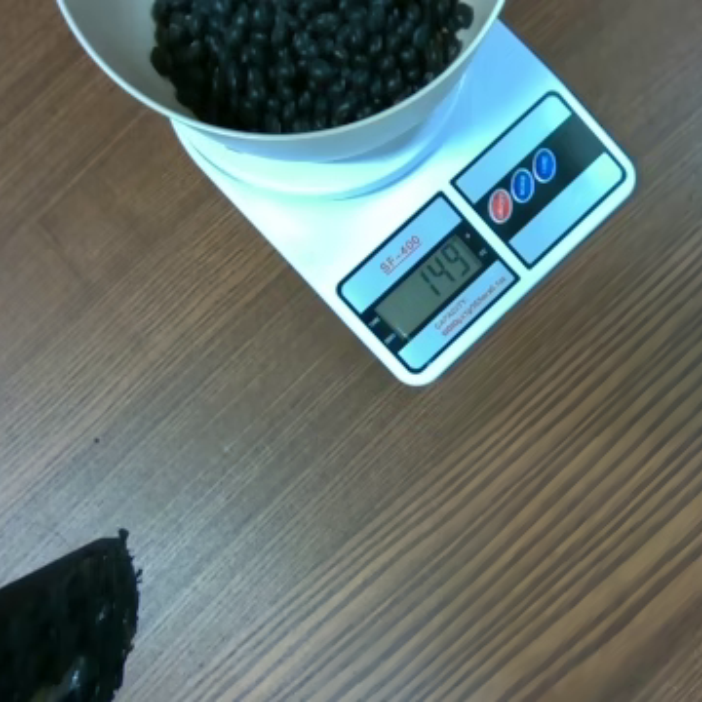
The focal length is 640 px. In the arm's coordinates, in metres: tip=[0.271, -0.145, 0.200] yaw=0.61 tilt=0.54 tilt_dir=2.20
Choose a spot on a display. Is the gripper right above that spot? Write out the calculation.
Display: pixel (449, 270)
Spot straight below the gripper: (446, 460)
Gap right in the image: about 0.000 m
Gap up in the image: about 0.089 m
Image right, in the arm's axes = (cos(yaw), sin(yaw)) = (cos(0.61), sin(0.61)) = (0.820, 0.573)
Image up, in the arm's axes = (-sin(yaw), cos(yaw)) = (-0.573, 0.820)
Move = gap right * image right + gap up * image up = 0.000 * (0.820, 0.573) + 0.089 * (-0.573, 0.820) = (-0.051, 0.073) m
Goal = tip + move = (0.271, -0.145) + (-0.051, 0.073) = (0.220, -0.072) m
Length of the move = sqrt((-0.051)^2 + 0.073^2) = 0.089 m
Lined up (within 0.02 m)? 0.089 >= 0.02, so no
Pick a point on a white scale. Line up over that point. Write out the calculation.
White scale: pixel (424, 231)
Spot straight below the gripper: (446, 460)
Gap right in the image: about -0.011 m
Gap up in the image: about 0.106 m
Image right, in the arm's axes = (cos(yaw), sin(yaw)) = (cos(0.61), sin(0.61)) = (0.820, 0.573)
Image up, in the arm's axes = (-sin(yaw), cos(yaw)) = (-0.573, 0.820)
Move = gap right * image right + gap up * image up = -0.011 * (0.820, 0.573) + 0.106 * (-0.573, 0.820) = (-0.070, 0.081) m
Goal = tip + move = (0.271, -0.145) + (-0.070, 0.081) = (0.201, -0.064) m
Length of the move = sqrt((-0.070)^2 + 0.081^2) = 0.107 m
Lined up already (within 0.02 m)? 0.107 >= 0.02, so no
